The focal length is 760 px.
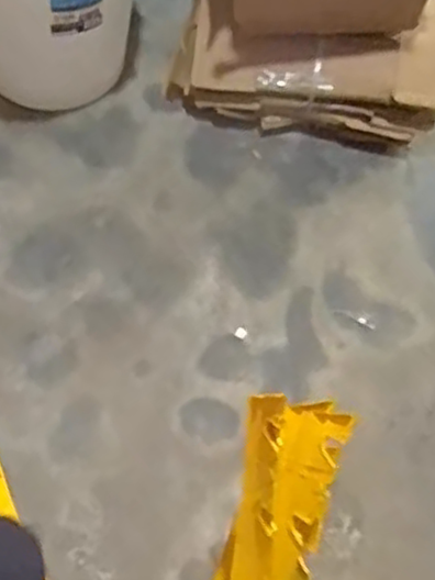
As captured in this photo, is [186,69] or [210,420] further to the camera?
[186,69]

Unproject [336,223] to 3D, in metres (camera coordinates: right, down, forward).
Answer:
(0.243, -0.137, 1.594)

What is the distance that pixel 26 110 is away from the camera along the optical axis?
1.686 metres

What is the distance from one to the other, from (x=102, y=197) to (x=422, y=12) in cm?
74.6

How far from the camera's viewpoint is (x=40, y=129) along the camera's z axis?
1.627m

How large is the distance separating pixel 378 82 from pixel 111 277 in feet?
2.285

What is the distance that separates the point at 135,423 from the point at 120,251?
363 millimetres

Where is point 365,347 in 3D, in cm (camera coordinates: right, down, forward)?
(28.6, 11.4, 151.3)

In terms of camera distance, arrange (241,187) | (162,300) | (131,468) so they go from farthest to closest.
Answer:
(241,187) → (162,300) → (131,468)

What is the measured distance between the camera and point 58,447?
1363 millimetres

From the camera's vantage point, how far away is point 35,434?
1.366m

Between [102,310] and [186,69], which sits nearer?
[102,310]

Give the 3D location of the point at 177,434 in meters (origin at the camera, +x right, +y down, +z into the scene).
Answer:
(-0.075, 0.265, 1.384)

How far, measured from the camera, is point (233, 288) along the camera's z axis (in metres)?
1.541

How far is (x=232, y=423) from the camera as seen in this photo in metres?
1.393

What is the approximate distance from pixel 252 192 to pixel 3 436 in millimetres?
725

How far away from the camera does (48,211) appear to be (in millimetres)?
1571

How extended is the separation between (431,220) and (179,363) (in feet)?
2.180

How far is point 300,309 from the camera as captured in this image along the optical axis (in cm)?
152.5

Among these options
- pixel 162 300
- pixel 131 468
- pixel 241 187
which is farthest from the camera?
pixel 241 187

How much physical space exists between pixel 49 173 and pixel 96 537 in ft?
2.477

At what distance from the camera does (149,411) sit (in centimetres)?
139.8

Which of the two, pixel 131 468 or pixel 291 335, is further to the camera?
pixel 291 335
